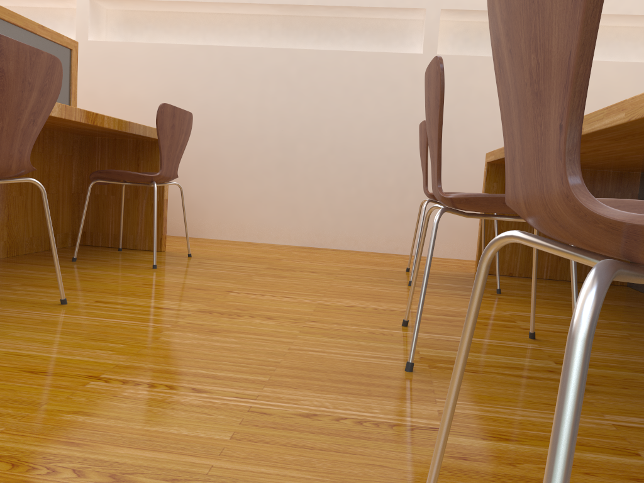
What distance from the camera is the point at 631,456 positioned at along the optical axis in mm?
884

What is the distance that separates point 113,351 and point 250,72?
8.44 ft

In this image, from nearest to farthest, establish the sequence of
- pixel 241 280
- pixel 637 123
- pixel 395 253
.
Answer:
pixel 637 123
pixel 241 280
pixel 395 253

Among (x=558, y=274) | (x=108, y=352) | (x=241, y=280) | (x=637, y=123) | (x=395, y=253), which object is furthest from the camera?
(x=395, y=253)

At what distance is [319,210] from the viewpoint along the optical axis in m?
3.48

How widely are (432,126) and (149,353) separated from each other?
816 millimetres

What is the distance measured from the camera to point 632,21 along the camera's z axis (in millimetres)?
3260

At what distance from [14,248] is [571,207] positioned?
2520mm

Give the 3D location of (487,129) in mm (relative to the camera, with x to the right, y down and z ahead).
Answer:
(980, -662, 3309)

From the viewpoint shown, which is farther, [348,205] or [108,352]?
[348,205]

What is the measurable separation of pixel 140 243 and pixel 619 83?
280 cm

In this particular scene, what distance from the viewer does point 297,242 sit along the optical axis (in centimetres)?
351

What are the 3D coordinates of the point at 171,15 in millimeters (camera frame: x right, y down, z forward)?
(-1000, -1500, 3701)

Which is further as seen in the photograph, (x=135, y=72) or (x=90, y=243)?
(x=135, y=72)

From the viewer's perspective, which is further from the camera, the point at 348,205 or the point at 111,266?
the point at 348,205

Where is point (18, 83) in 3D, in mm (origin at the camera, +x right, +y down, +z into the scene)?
(-732, -380, 1346)

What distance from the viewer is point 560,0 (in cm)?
32

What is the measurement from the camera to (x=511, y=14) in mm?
413

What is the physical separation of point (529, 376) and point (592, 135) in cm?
61

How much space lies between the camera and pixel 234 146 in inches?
138

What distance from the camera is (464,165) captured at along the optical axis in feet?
11.0

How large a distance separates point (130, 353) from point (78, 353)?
106 mm

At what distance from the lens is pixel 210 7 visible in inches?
140
